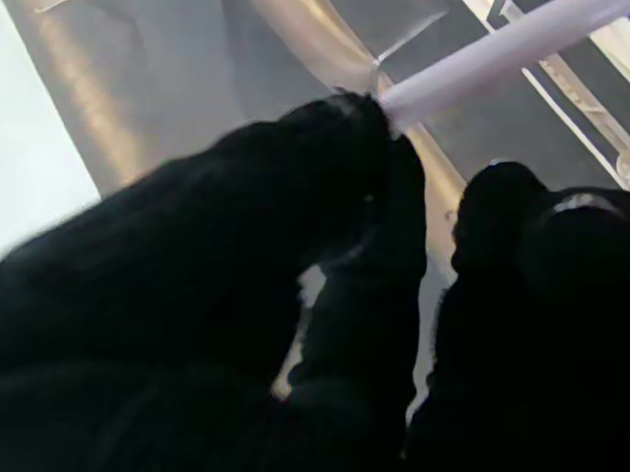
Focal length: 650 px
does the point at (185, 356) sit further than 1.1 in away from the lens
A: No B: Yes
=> B
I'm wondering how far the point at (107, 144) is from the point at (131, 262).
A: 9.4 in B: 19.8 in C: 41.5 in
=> B
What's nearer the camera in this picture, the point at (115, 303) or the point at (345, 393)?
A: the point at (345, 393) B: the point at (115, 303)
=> B
